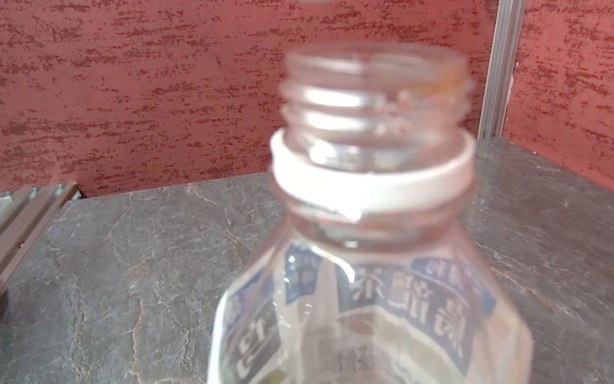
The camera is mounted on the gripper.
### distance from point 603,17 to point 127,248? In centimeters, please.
67cm.

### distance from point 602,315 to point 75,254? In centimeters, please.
51cm.

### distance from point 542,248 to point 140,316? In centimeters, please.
39cm.

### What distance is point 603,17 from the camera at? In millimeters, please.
443mm.

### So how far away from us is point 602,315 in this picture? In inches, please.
10in.

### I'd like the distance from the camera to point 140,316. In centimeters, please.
32cm.

